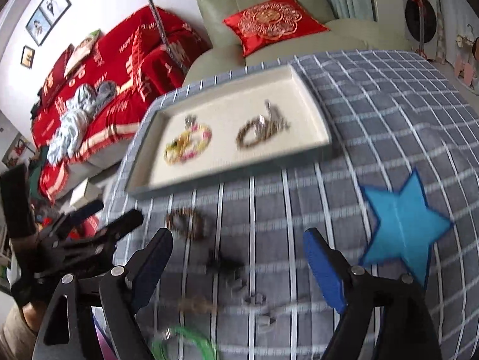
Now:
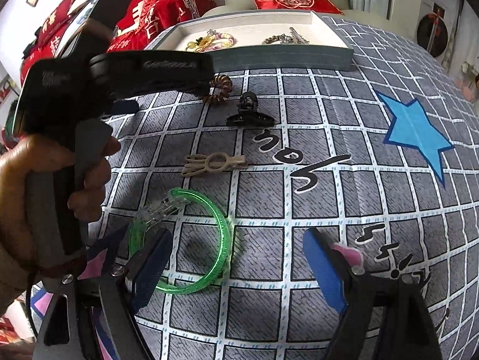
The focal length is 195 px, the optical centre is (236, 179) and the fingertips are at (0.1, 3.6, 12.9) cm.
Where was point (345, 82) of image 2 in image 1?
[324, 187]
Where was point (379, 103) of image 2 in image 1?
[362, 207]
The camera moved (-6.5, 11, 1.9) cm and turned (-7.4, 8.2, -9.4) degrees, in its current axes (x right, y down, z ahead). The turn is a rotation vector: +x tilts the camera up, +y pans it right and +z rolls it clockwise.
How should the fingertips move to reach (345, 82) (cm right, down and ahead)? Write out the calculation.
In image 1: (324, 187)
Lens distortion: too large to triangulate
Depth ≈ 18.5 cm
Right of the camera ≈ 13.0 cm
Down from the camera ≈ -11.6 cm
Offset = (right, down, depth) − fingertips = (13.0, -11.6, 18.5) − (0.1, 3.6, 12.9) = (12.9, -15.2, 5.6) cm
Between the fingers? no
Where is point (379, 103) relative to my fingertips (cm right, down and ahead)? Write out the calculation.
In image 1: (362, 207)
Lens distortion: too large to triangulate
Depth ≈ 16.5 cm
Right of the camera ≈ 16.3 cm
Down from the camera ≈ -8.7 cm
Offset = (right, down, depth) − fingertips = (16.3, -8.7, 16.5) − (0.1, 3.6, 12.9) = (16.2, -12.3, 3.6) cm
Between the fingers? no
